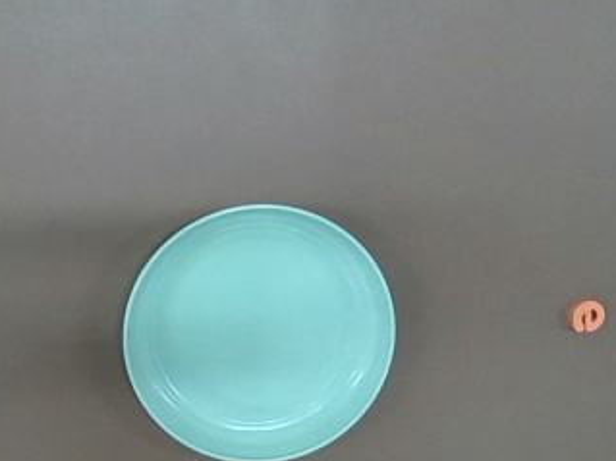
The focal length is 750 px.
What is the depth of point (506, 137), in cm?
54.7
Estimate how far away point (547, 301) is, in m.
0.574
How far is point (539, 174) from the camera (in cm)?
55.4
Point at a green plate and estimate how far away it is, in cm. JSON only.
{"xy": [261, 323], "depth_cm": 56.0}
